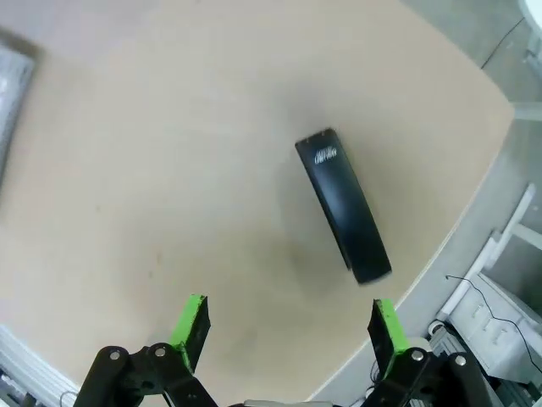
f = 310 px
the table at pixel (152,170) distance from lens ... 26 centimetres.
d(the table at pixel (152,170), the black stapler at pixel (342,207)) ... 16 centimetres.
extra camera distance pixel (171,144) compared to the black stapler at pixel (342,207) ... 4 centimetres.
